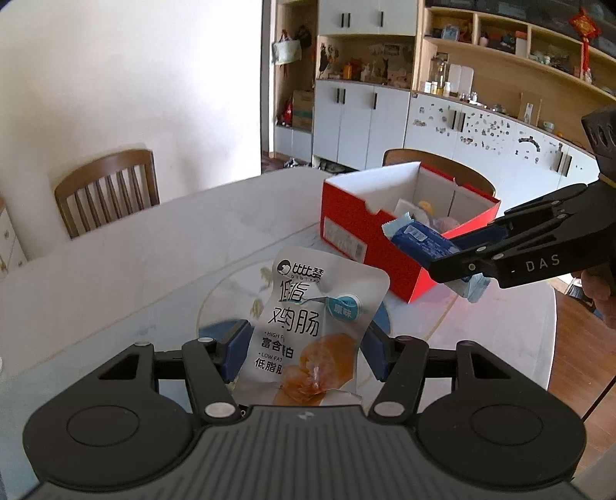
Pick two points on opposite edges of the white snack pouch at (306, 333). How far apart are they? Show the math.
Physical size ≈ 5.5 cm
Edges: (257, 321), (359, 347)
Apparent size = sqrt((359 - 257)^2 + (347 - 321)^2) = 105 px
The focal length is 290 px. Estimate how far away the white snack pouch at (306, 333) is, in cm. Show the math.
Distance = focal length * physical size / apparent size = 290 * 5.5 / 105 = 15.2 cm
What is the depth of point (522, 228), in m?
0.19
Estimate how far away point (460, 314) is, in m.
0.37
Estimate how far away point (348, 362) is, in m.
0.13
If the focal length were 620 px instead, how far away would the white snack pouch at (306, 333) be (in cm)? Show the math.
Distance = focal length * physical size / apparent size = 620 * 5.5 / 105 = 32.5 cm
